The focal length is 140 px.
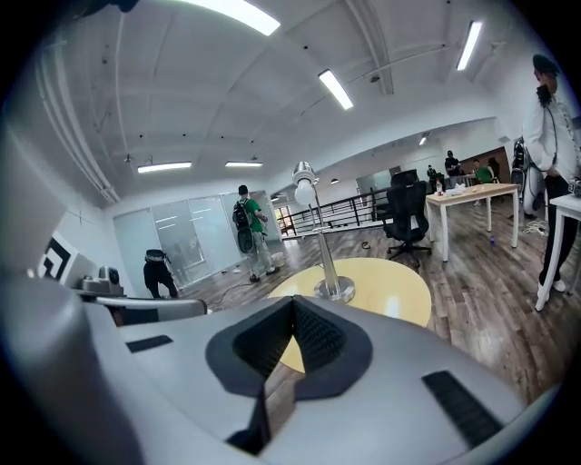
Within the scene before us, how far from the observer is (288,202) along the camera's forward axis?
6113 mm

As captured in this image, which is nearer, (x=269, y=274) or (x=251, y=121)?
(x=269, y=274)

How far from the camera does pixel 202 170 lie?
13.374ft

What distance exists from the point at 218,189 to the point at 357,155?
4602 millimetres

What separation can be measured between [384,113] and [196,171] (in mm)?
5864

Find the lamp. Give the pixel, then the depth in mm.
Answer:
(335,290), 447 mm

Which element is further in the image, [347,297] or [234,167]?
[234,167]

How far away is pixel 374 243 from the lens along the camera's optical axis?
8.176ft

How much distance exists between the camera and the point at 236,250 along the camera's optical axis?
4.551 m

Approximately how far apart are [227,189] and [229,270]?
111.16 inches

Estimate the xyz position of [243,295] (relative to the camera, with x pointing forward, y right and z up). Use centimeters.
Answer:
(208.7, -78.1, -110.6)

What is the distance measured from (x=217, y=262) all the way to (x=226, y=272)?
1.766 feet

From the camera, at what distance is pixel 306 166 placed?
349 millimetres

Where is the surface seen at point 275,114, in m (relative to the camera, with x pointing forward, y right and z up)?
(3.124, -0.421, 3.110)

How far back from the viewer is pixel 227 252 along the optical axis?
14.197 feet

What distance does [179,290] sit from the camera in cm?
308.3

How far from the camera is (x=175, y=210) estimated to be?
342.6 cm

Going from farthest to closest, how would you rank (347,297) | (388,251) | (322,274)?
(388,251) → (322,274) → (347,297)
